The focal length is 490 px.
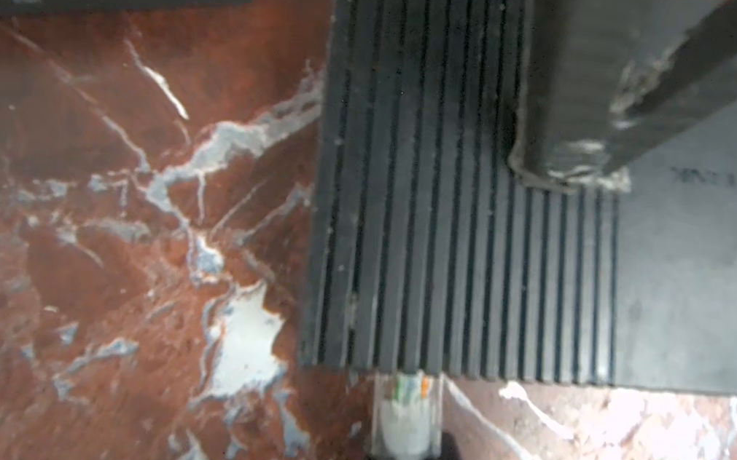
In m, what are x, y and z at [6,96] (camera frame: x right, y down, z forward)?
(-0.074, -0.026, 0.107)

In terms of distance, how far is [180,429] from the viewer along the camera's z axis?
10.4 centimetres

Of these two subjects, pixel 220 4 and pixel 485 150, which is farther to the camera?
pixel 220 4

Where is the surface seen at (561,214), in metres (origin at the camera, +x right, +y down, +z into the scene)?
(0.032, -0.003, 0.079)

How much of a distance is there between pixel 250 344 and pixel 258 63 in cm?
5.5

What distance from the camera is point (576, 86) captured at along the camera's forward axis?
5.7 cm

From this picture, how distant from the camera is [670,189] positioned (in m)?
0.079

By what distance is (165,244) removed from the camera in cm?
10.6

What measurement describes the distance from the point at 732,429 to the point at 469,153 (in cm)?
8.5

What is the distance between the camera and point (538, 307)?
0.078 meters

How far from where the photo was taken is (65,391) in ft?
0.344

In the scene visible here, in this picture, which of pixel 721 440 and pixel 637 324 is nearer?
pixel 637 324

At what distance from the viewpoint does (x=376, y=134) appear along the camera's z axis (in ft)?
0.257

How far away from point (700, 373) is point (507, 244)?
0.037 meters

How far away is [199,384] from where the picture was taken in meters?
0.105

